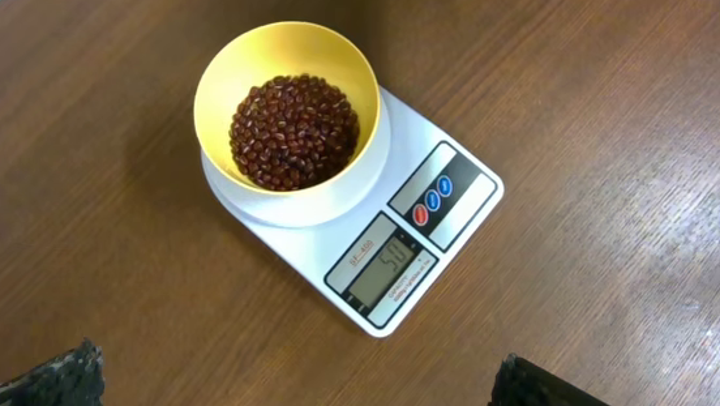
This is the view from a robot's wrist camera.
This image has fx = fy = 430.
Seen from the gripper's frame, the fingertips reach the bowl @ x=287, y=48 by moving one centimetre left, five centimetres up and twenty-five centimetres forward.
The approach-axis offset between the TCP and the scale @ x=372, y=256 is twenty centimetres.
Relative to the jaws, the side-to-side position of the scale is five centimetres right.
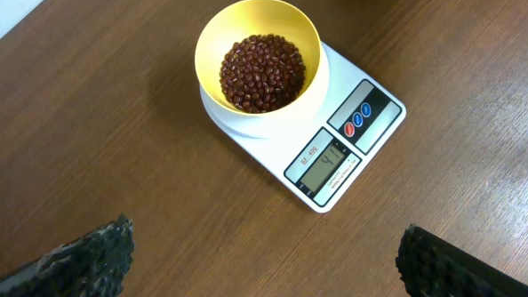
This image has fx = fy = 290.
The approach-axis offset between the TCP and the scale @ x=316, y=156 is twenty centimetres.
Relative to the jaws, the side-to-side position of the scale is five centimetres right.
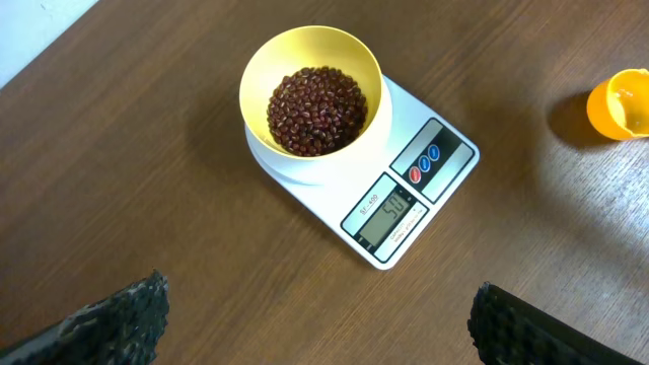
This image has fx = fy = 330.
The approach-axis offset between the TCP and the yellow scoop @ x=619, y=99 is twenty-five centimetres.
Relative to the jaws, the side-to-side position of the bowl @ x=314, y=46 is one centimetre left.
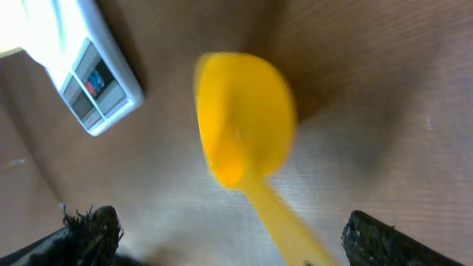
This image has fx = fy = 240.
The approach-axis offset between the TCP and the yellow scoop is four centimetres.
Relative to the jaws, the side-to-side position of the scale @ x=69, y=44 is sixteen centimetres left.
